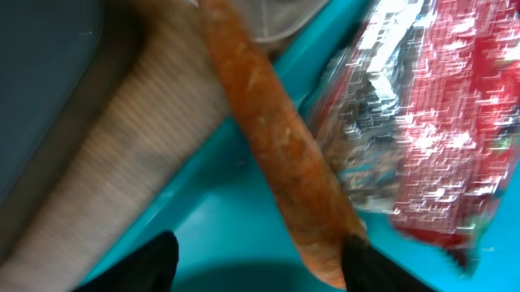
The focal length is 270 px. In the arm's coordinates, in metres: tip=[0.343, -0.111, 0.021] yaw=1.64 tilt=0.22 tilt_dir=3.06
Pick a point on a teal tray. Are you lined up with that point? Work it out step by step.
Teal tray: at (215, 206)
Where the gripper would land: (257, 204)
Gap right in the picture ≈ -0.019 m
Gap up in the picture ≈ -0.001 m
Picture right, in the arm's axes = (cos(yaw), sin(yaw)) = (cos(1.64), sin(1.64)) = (-0.069, 0.998)
Picture up, in the arm's axes = (-sin(yaw), cos(yaw)) = (-0.998, -0.069)
Move = gap right · picture right + gap up · picture up = -0.019 · (-0.069, 0.998) + (-0.001) · (-0.998, -0.069) = (0.002, -0.019) m
New position = tip + move = (0.343, -0.111) + (0.002, -0.019) = (0.345, -0.130) m
Distance to move = √(0.002² + (-0.019)²) = 0.019 m
Lined up (within 0.02 m)? 0.019 < 0.02, so yes
